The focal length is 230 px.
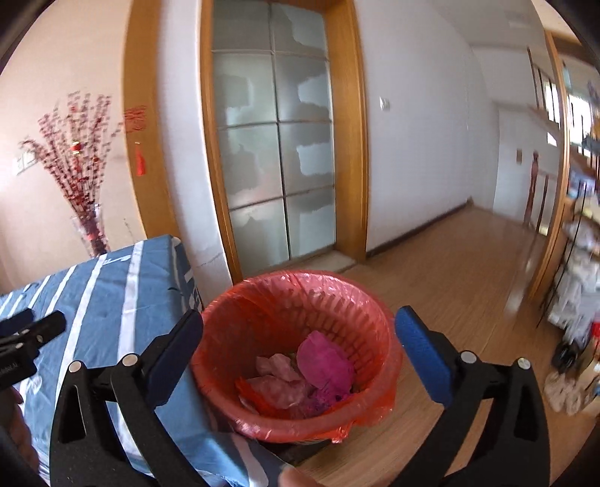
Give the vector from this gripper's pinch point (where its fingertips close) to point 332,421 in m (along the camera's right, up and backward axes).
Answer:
(0.030, -0.132, -0.041)

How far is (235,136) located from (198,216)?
55.8cm

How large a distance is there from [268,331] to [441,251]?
6.487 feet

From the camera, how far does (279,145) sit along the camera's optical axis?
4.564 feet

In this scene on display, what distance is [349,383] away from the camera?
0.335m

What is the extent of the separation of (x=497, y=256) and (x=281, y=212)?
2.120 meters

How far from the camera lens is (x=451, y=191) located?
2381 millimetres

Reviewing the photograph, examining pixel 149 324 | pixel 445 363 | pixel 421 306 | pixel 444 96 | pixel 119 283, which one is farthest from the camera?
pixel 444 96

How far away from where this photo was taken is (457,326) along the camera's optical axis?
1065 millimetres

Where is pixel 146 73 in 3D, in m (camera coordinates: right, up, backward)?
(-0.642, 0.713, -0.603)

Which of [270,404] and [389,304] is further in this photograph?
[389,304]

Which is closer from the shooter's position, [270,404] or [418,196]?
[270,404]

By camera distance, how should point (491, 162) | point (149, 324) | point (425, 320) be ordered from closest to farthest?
point (149, 324) < point (425, 320) < point (491, 162)

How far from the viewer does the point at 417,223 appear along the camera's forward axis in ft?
6.914

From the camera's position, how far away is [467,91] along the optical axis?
6.610 feet

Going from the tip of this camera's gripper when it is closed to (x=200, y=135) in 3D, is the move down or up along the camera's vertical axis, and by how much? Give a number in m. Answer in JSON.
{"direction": "up", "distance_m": 0.515}

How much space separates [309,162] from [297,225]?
0.463 metres

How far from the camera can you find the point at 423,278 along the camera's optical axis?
1.529 metres

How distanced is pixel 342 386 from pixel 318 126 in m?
1.581

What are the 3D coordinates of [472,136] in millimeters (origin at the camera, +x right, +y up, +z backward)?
(2498, 1556, -2385)

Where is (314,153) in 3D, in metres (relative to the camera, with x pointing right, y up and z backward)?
(0.102, 0.640, -1.549)

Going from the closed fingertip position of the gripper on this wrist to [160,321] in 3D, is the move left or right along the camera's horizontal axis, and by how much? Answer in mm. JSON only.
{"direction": "left", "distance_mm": 208}

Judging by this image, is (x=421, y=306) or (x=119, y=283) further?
(x=421, y=306)

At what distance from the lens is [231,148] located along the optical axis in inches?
48.72

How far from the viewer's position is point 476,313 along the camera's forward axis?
1123 mm

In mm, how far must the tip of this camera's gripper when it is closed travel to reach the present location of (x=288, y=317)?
308

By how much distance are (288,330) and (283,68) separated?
150.7cm
